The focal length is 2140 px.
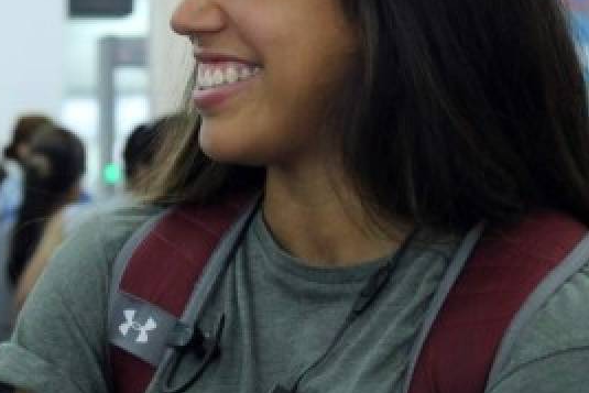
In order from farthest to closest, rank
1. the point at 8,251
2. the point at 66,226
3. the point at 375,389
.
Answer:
the point at 8,251 → the point at 66,226 → the point at 375,389

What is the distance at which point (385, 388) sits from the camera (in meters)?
1.51

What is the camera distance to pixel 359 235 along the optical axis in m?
1.64

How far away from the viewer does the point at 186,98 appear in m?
1.82

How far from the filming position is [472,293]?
1.54m

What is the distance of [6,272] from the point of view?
6.94m

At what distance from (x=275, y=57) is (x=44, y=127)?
5.85 m

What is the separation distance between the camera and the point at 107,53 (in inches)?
381

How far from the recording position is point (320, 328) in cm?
159

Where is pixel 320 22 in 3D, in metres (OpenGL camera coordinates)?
(0.02, 0.13, -1.59)

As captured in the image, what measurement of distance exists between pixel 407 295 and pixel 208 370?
159 mm

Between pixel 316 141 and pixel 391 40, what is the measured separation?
107mm

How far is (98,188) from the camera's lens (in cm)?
967

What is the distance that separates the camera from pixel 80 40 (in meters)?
13.3

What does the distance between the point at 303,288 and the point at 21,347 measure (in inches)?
9.0

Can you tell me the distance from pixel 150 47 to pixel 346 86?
3812 mm

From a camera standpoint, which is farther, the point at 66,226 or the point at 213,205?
the point at 66,226

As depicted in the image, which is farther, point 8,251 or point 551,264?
point 8,251

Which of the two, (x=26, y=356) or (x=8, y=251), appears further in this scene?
(x=8, y=251)

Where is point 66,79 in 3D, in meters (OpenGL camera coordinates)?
(-1.31, 0.67, -12.24)

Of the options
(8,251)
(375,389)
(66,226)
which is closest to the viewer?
(375,389)

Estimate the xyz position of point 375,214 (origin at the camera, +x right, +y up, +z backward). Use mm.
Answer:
(62, -13, -1628)

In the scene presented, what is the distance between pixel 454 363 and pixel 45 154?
507cm
